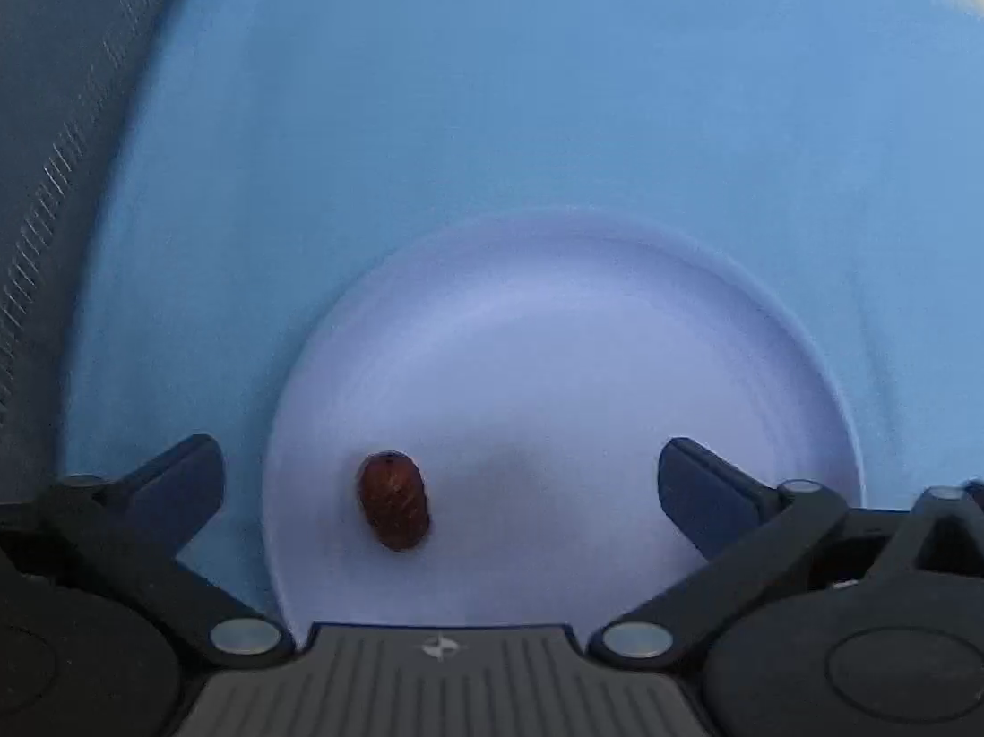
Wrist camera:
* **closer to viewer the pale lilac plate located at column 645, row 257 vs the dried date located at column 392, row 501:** dried date
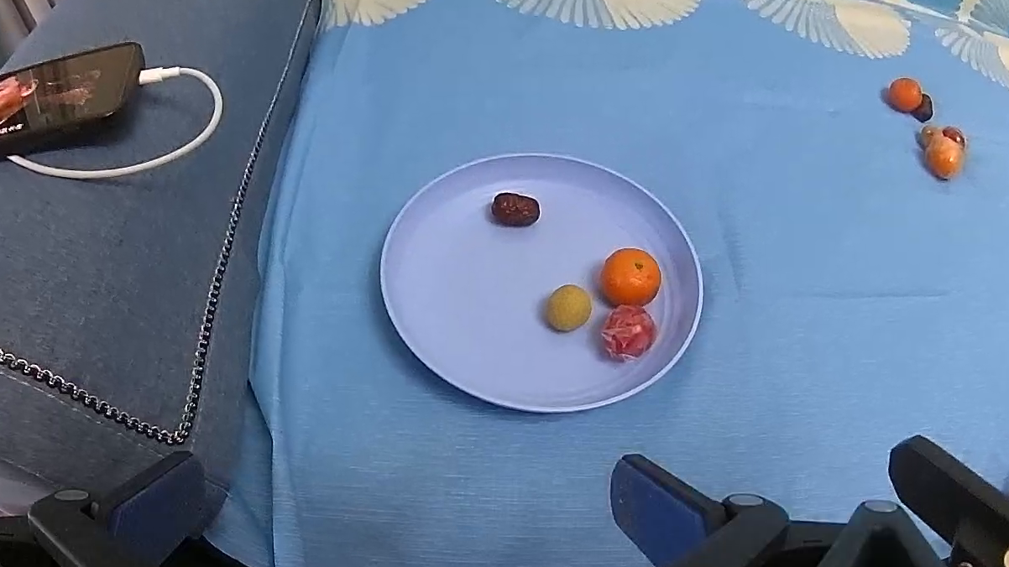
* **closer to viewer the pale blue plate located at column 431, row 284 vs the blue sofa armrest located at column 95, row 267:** blue sofa armrest
